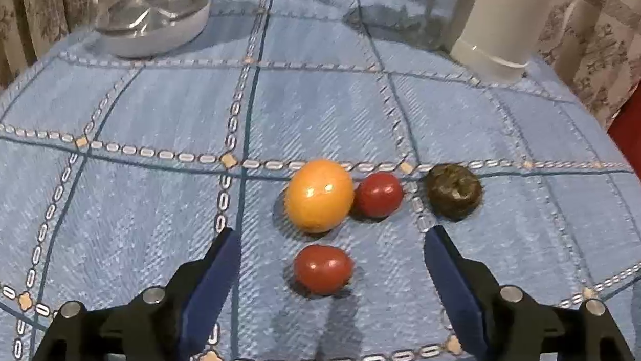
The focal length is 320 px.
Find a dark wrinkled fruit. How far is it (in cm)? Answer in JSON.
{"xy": [453, 188], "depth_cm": 19.6}
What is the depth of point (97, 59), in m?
0.275
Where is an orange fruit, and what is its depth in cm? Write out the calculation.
Position in the image: (319, 190)
Edge pixels: (293, 223), (345, 171)
Size in the image = sqrt((345 - 293)^2 + (223 - 171)^2) = 74 px
Physical size ≈ 4.1 cm
Depth = focal length * physical size / size in the image = 320 * 4.1 / 74 = 17.7 cm
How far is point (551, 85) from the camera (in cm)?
38.3
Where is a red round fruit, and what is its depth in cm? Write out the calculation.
Position in the image: (323, 269)
Edge pixels: (293, 264), (351, 274)
Size in the image = sqrt((351 - 293)^2 + (274 - 264)^2) = 59 px
Physical size ≈ 2.9 cm
Depth = focal length * physical size / size in the image = 320 * 2.9 / 59 = 15.7 cm
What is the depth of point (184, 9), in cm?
31.0
